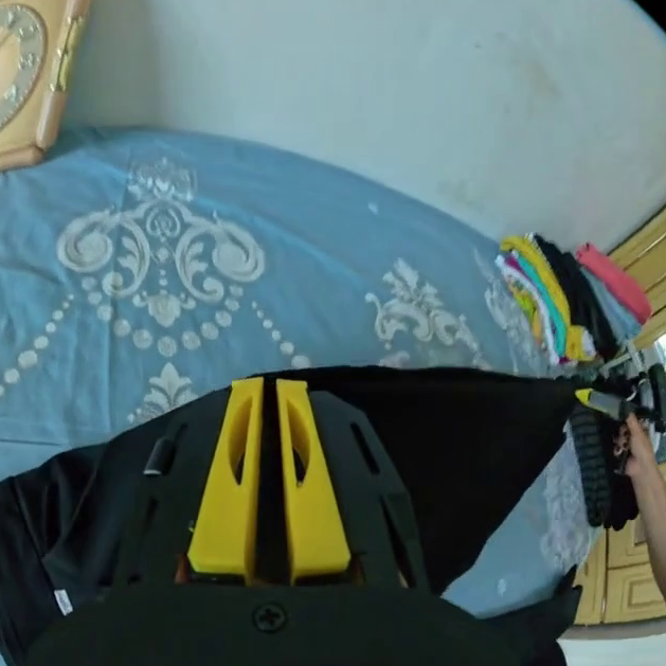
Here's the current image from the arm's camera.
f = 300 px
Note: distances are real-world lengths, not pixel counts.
Between the spot at pixel (375, 226) and the spot at pixel (525, 312), the distance is 0.462 m.
The spot at pixel (525, 312) sits 0.675 m from the camera.
For the spot at pixel (375, 226) versus the spot at pixel (144, 185), the deeper object is the spot at pixel (375, 226).
The spot at pixel (245, 189) appears at a camera distance of 0.374 m.
In the depth comparison of the spot at pixel (372, 163) and the spot at pixel (480, 572), the closer one is the spot at pixel (480, 572).
The estimated depth of the spot at pixel (338, 288) from the camera is 0.351 m.
